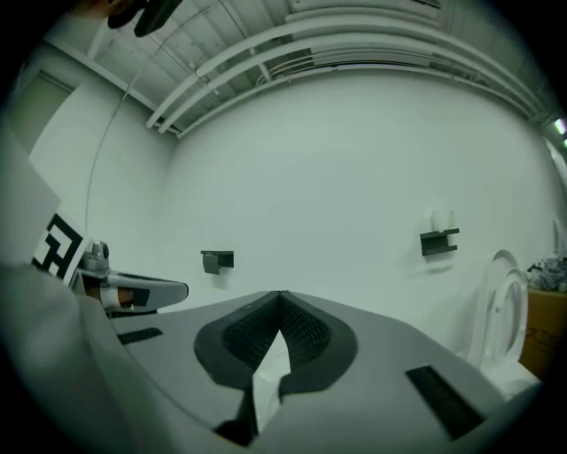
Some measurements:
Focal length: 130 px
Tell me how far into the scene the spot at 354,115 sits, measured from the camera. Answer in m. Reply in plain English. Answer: It's roughly 0.651 meters from the lens.
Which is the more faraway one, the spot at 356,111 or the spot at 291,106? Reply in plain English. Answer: The spot at 291,106, it's more distant.
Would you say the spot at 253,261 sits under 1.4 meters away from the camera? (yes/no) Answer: yes
